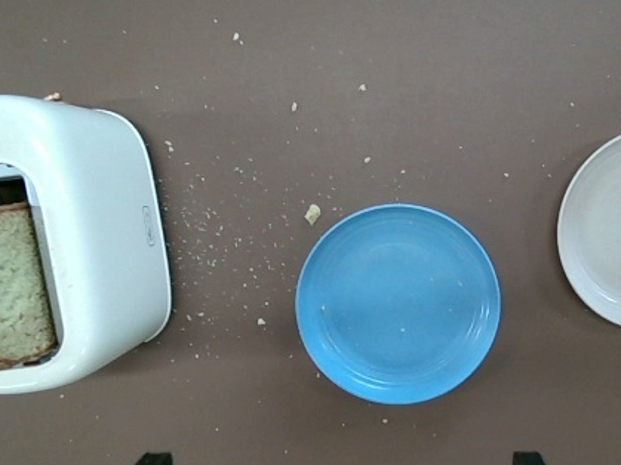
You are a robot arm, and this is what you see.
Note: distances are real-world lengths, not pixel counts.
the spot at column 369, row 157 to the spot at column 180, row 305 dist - 242 mm
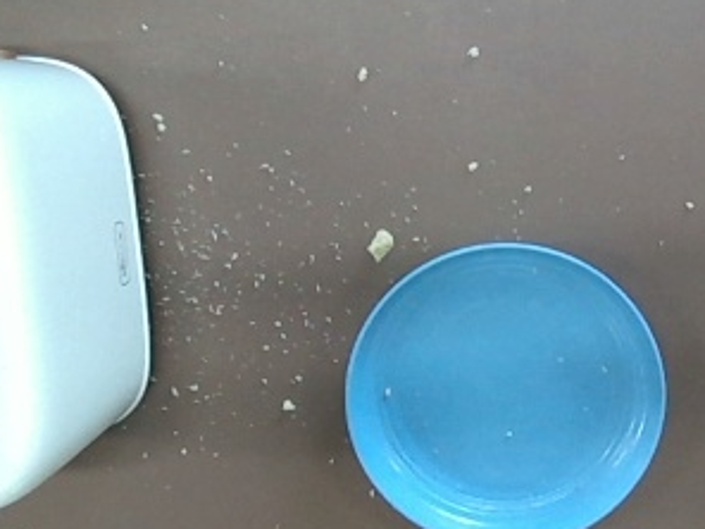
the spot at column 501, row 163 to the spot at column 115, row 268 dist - 236 mm
